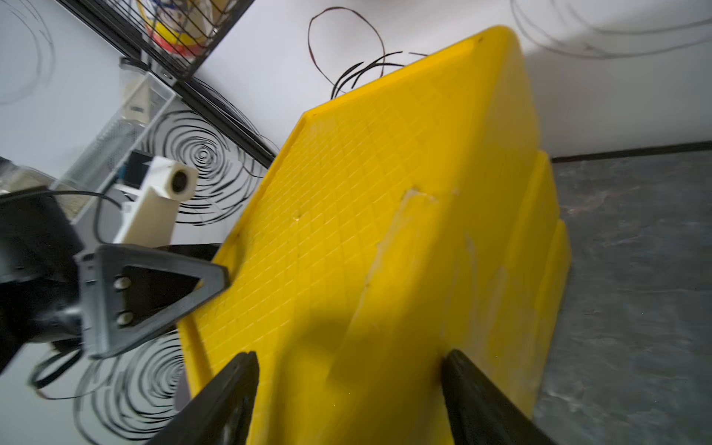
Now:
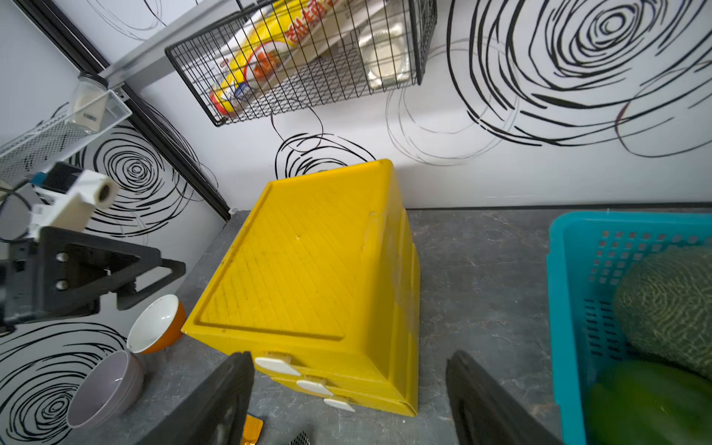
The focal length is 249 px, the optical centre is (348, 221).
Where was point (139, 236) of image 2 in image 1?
[217, 222]
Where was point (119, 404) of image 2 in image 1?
hidden
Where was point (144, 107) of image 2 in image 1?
[197, 85]
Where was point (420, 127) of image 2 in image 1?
out of view
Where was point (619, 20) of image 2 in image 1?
out of view
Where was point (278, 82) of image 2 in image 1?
out of view
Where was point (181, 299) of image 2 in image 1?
hidden
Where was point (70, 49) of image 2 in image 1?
[114, 38]
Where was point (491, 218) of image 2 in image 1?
out of view
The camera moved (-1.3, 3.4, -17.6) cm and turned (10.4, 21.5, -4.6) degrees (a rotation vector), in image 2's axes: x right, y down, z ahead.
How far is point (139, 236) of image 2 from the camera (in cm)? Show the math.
Same point in image 1: (217, 222)
Lens distortion: small
Without the rotation = (217, 222) rotated by (-10.4, -21.5, 4.6) degrees = (53, 258)
Disparity in x = 53 - 139 = -86 px
Pixels from centre = 53 - 348 = -295 px
Depth = (focal length × move right - pixels from centre × move ahead) / disparity = (249 × (-1.3) - (-295) × (-17.6)) / (-86) = (-323.7 - 5192) / (-86) = -5515.7 / (-86) = 64.1 cm
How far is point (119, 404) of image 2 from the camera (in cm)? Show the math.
Same point in image 1: hidden, so can't triangulate
Depth ≈ 43.6 cm
